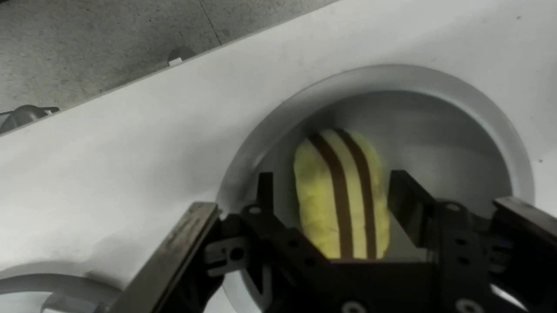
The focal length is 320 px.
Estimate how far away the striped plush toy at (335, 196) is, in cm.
15.6
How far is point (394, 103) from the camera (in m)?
0.156
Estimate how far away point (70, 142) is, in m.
0.143
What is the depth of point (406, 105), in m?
0.156
